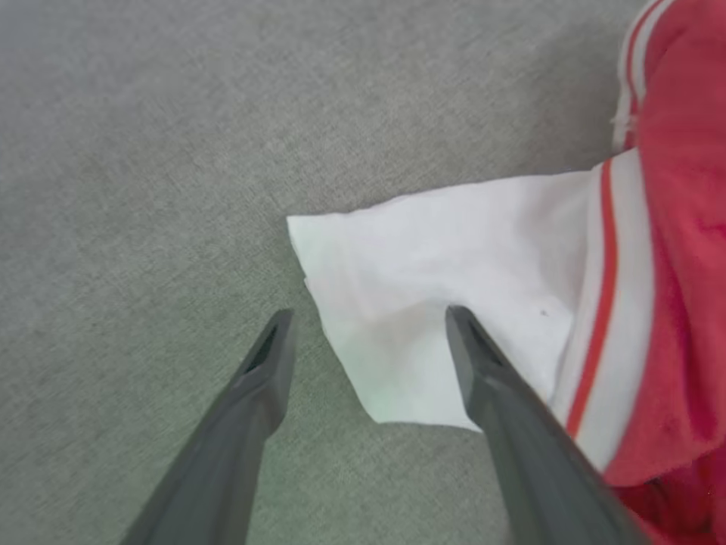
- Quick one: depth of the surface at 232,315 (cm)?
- Maybe 14.6 cm.
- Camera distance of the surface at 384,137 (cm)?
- Depth: 15.8 cm.
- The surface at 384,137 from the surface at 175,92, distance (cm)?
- I'd say 9.3 cm.
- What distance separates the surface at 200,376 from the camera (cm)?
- Roughly 14.3 cm.
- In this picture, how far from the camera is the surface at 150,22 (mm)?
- Roughly 166 mm.
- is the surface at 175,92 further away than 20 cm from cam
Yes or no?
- No
